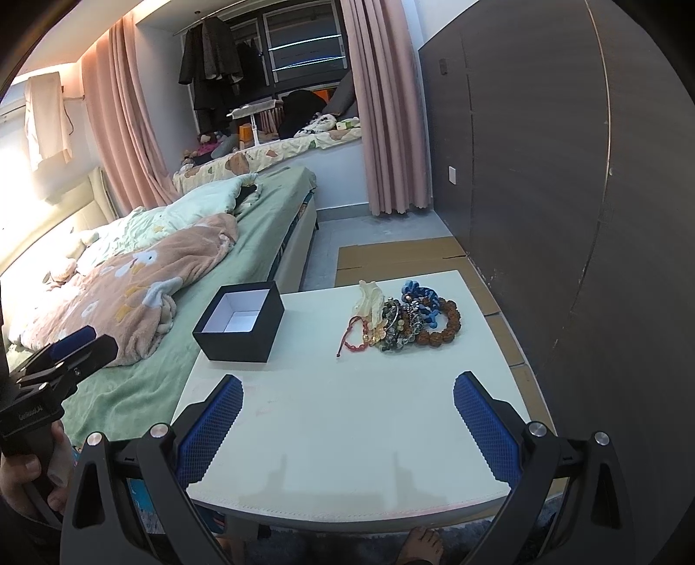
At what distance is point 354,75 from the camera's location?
1214 mm

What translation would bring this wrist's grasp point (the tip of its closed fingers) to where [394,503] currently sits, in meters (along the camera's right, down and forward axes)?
(0.043, 0.156, 0.064)

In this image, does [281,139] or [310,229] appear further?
[281,139]

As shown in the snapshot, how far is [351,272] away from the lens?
53.79 inches

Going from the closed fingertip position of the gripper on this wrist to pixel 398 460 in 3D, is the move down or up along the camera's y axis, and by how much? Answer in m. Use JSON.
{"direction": "down", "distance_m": 0.128}

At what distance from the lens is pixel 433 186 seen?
67.52 inches

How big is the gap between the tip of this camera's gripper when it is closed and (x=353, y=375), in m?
0.21

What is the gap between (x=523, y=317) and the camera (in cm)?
79.0

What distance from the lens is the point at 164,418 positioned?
11.74 inches

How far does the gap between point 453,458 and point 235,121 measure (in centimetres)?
292.8

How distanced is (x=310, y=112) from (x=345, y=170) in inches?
27.82

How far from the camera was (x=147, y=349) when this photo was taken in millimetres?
406

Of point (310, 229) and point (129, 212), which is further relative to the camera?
point (129, 212)

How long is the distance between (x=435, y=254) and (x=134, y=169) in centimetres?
237.6

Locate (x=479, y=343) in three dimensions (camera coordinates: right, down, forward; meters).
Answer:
(0.177, 0.061, 0.323)

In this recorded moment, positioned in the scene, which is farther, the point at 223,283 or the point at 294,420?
the point at 223,283

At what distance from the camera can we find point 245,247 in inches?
28.89

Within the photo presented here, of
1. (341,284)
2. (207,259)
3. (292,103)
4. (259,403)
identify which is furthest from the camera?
(292,103)

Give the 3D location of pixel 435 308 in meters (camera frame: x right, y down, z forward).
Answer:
(0.122, 0.015, 0.357)

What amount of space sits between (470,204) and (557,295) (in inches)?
28.54

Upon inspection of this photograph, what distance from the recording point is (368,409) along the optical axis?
0.29 meters

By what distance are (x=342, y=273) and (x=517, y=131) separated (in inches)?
41.06

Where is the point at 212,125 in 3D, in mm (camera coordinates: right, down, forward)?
(-1222, -1556, 1819)

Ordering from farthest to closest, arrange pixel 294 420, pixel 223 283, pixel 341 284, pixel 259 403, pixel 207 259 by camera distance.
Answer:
pixel 341 284 > pixel 207 259 > pixel 223 283 > pixel 259 403 > pixel 294 420

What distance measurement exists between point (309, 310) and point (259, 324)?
0.359ft

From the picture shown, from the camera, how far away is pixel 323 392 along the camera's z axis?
31.5cm

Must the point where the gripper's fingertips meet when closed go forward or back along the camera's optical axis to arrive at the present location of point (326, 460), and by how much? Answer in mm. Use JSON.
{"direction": "forward", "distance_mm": 114}
